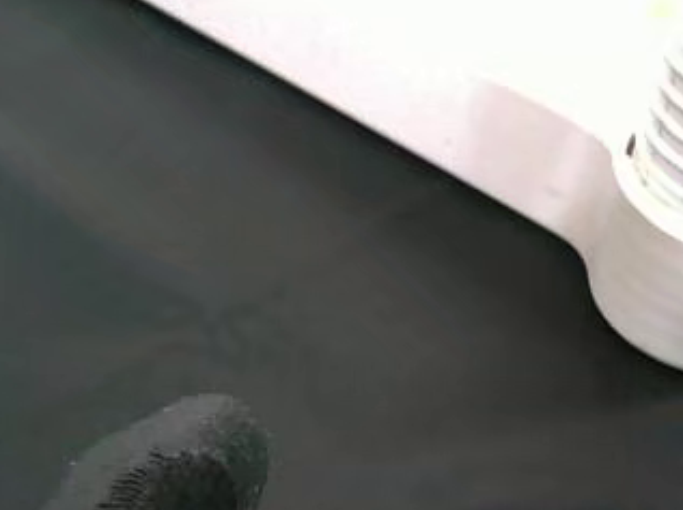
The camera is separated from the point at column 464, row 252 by 23 cm.
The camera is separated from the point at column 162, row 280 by 22 cm.
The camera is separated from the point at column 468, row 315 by 21 cm.
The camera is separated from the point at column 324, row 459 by 18 cm.
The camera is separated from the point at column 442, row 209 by 24 cm.
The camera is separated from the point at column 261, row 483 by 10 cm.
